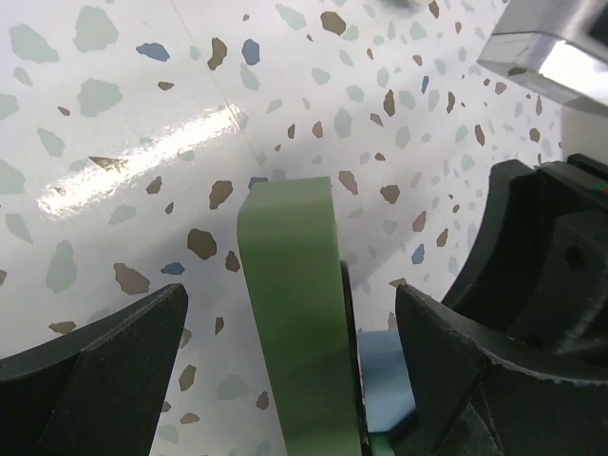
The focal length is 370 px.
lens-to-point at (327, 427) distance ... 13.0 centimetres
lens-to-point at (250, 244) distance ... 9.7 centimetres
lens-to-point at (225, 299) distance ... 21.4 centimetres
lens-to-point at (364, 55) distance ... 27.0 centimetres
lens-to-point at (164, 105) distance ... 19.7 centimetres
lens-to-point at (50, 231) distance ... 17.0 centimetres
